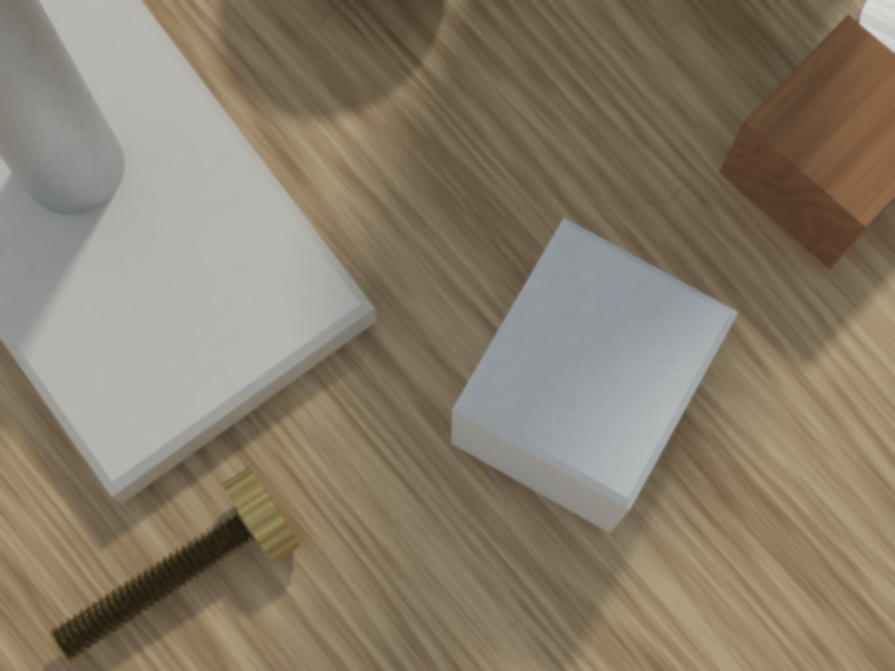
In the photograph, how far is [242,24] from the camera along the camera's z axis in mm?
371

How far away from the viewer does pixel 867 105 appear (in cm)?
33.3

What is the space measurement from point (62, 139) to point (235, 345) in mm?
57

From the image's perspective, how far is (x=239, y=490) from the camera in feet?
1.08

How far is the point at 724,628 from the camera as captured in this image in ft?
1.12

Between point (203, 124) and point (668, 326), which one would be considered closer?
point (668, 326)

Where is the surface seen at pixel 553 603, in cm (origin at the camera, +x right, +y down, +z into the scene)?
(2.2, 5.5, 34.2)

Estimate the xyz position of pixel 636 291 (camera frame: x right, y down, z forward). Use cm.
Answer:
(3.6, -0.8, 31.4)

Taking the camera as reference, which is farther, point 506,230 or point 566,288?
point 506,230

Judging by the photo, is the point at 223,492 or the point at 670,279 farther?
the point at 223,492

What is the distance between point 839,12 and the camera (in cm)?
37.2

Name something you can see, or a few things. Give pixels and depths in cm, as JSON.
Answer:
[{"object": "block", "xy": [588, 375], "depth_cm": 31.0}]

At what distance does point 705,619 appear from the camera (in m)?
0.34

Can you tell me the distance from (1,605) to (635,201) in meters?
0.16

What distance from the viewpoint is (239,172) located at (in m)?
0.35

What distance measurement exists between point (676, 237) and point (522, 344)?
64 millimetres

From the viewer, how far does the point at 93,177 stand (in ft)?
1.09

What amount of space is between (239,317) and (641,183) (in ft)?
0.30
